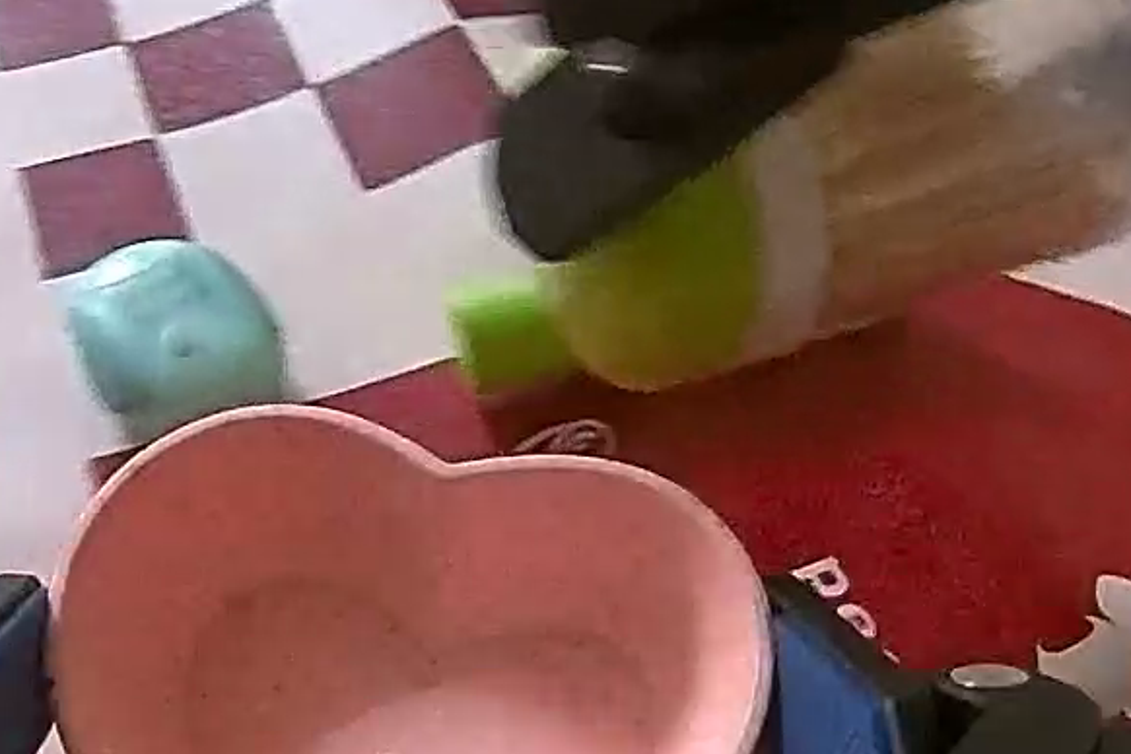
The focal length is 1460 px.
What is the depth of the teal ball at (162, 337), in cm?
22.4
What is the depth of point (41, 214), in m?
0.27
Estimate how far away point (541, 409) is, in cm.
22.8
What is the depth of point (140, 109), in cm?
29.1
